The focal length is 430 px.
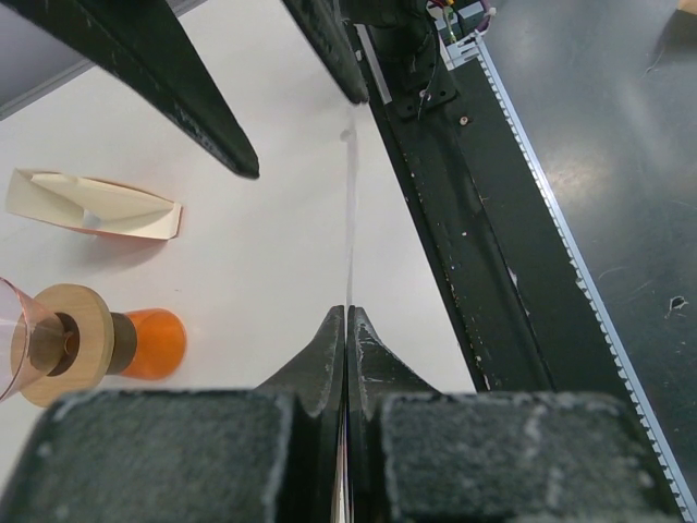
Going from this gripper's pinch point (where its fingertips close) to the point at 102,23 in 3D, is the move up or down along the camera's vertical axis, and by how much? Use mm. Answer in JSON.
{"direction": "up", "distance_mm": 79}

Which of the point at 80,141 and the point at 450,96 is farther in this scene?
the point at 80,141

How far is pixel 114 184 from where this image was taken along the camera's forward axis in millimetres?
524

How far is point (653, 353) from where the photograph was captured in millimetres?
384

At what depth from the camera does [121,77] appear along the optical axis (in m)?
0.11

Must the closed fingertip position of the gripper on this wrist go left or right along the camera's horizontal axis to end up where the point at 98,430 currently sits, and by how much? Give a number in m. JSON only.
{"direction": "left", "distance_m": 0.018}

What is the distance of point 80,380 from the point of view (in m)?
0.40

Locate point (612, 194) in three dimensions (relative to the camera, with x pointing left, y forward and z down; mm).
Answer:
(-258, 419, -70)

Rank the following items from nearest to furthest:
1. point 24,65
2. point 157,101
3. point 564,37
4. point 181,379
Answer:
point 157,101
point 564,37
point 181,379
point 24,65

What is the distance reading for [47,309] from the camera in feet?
1.28

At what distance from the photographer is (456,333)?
1.449ft

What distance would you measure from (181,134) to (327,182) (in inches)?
9.54

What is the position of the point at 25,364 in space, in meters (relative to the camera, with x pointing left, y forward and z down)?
(0.261, 0.336, 0.080)

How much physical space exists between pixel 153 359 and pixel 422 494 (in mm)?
524

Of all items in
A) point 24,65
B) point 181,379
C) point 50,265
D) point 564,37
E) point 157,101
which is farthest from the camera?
point 24,65

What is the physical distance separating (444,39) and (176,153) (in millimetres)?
384

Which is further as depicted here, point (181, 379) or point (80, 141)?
point (80, 141)

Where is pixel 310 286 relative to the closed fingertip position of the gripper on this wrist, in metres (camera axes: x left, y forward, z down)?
(0.047, 0.349, 0.007)

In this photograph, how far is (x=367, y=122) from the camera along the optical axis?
518mm

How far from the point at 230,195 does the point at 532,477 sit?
22.13 inches

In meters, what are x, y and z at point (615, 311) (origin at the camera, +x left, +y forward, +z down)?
(-0.249, 0.399, 0.044)

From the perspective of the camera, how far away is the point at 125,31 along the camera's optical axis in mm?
110

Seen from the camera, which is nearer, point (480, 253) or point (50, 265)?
point (480, 253)

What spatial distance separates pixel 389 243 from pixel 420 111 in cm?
15.7

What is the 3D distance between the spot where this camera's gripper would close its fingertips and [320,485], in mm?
90

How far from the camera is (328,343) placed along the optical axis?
4.23 inches

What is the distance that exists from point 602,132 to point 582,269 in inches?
5.72
